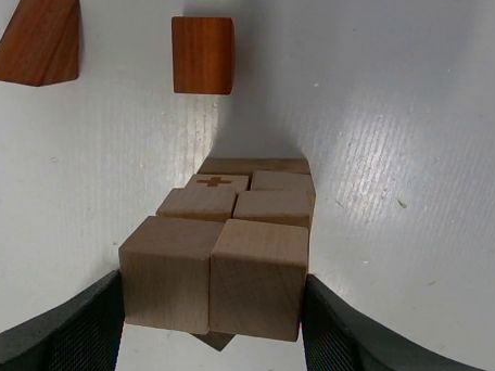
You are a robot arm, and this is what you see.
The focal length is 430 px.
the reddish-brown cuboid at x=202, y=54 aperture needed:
31mm
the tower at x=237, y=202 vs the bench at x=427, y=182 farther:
The bench
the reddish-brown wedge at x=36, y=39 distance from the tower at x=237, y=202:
135mm
